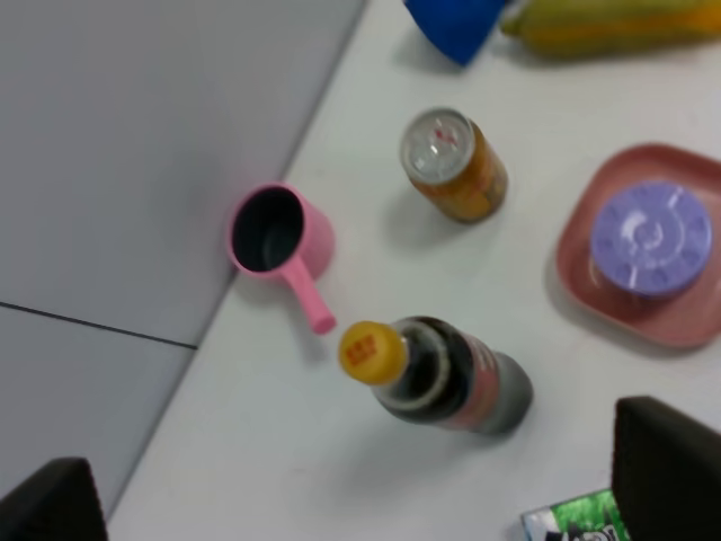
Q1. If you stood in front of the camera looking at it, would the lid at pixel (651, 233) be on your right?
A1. no

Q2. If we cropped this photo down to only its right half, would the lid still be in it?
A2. yes

